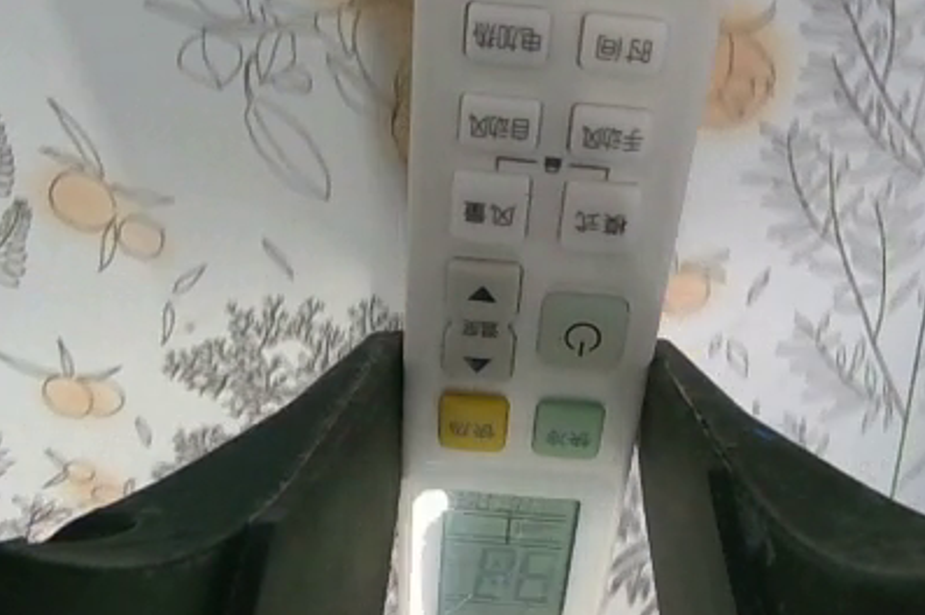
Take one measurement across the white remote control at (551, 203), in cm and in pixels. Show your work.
Actual span ≈ 3.5 cm
Endpoints: (408, 188), (679, 218)
Span in the image = √((679 − 408)² + (218 − 188)²) = 273 px
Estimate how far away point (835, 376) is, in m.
0.188
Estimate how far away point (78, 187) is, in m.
0.151
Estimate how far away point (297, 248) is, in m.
0.161
